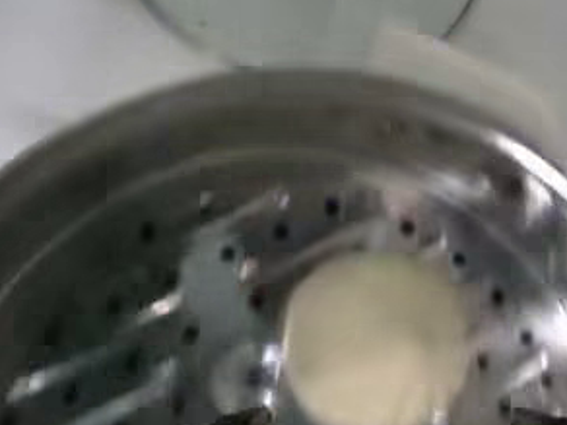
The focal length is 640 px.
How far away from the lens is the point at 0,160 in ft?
1.386

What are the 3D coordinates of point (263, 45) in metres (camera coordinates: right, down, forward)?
(-0.012, -0.114, 0.455)

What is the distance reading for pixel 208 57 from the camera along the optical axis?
0.450 m

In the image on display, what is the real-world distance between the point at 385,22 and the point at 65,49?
0.218 metres

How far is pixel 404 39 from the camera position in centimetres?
46.6

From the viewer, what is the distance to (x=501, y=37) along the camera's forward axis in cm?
48.0

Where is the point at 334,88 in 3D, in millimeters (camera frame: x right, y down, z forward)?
(22, -50, 264)

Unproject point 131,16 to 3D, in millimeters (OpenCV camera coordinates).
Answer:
(-99, -129, 450)

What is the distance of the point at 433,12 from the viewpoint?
47.2 centimetres

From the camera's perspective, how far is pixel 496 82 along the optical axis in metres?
0.473

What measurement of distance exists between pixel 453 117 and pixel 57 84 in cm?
27.5

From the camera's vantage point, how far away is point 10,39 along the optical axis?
1.440 ft

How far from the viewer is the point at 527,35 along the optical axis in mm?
483

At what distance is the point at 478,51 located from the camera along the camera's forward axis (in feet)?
1.560

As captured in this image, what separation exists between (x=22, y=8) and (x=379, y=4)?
0.239 m
